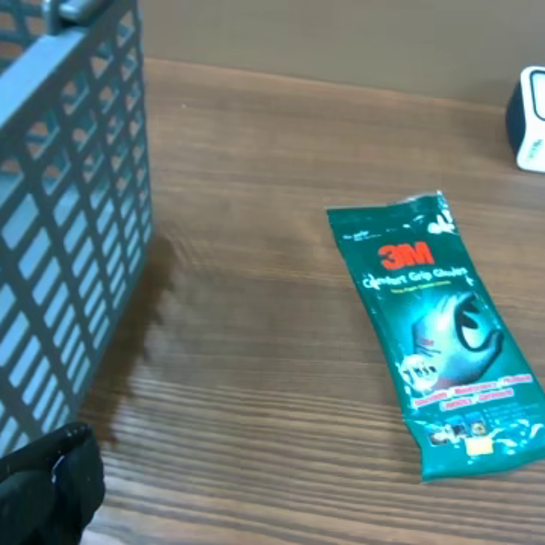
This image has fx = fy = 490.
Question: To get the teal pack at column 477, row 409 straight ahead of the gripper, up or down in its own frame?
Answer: Move the gripper down.

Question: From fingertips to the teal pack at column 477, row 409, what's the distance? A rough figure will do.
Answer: Distance is 13in.

